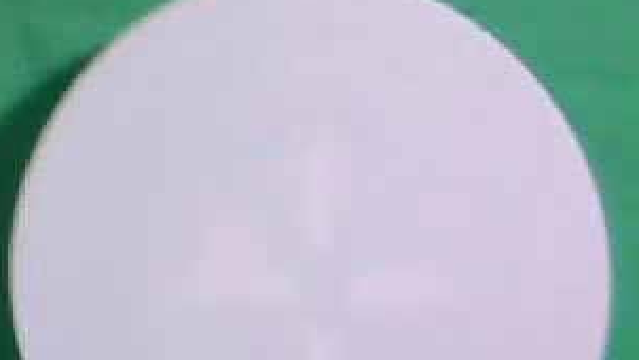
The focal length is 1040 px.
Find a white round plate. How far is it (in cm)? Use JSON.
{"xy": [314, 261], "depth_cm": 21.3}
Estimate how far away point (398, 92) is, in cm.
21.1
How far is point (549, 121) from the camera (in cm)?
21.2
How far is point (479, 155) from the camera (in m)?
0.212
